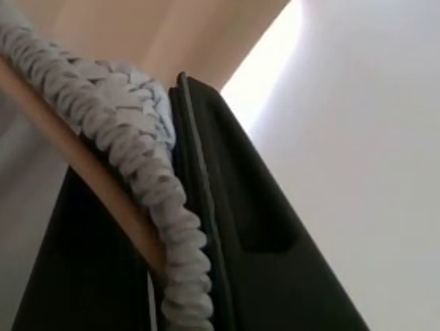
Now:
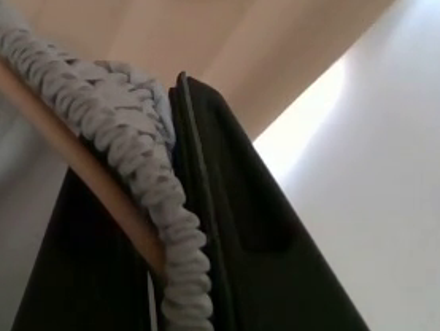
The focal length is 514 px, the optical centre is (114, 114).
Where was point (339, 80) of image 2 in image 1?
[296, 21]
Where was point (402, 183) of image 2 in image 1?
[367, 112]
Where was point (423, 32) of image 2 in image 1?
out of view
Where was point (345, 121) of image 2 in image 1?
[305, 60]
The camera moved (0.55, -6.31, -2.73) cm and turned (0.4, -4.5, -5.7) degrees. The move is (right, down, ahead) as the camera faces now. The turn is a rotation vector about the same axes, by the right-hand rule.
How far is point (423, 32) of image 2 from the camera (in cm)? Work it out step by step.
In image 1: out of view, so can't triangulate
Depth by eye ≈ 77.3 cm
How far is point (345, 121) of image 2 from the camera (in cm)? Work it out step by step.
In image 1: (305, 60)
Lens distortion: small
Corrected for the turn = (305, 60) rotated by (-0.4, 4.5, 5.7) degrees = (357, 84)
Parallax in y = 84 - 121 = -37 px
Pixels from centre = 84 - 114 = -30 px
Depth = (focal length · move down - pixels from centre · move ahead) / parallax = (514 · (-6.31) - (-30) · (-2.73)) / (-37) = (-3243.34 - 81.9) / (-37) = -3325.24 / (-37) = 89.9 cm
